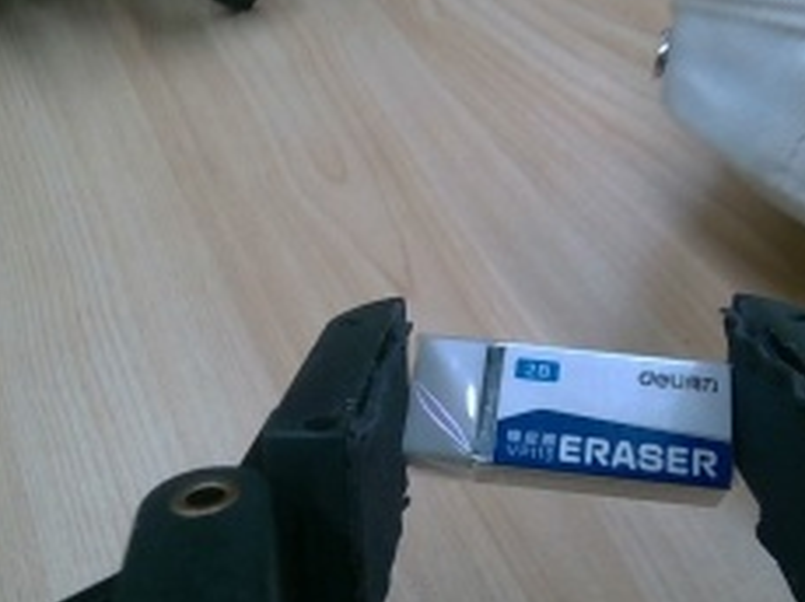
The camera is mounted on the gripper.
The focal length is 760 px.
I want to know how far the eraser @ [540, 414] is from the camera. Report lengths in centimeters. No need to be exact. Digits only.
9
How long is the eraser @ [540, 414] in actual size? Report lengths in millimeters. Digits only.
36
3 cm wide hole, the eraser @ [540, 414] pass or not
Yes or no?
yes
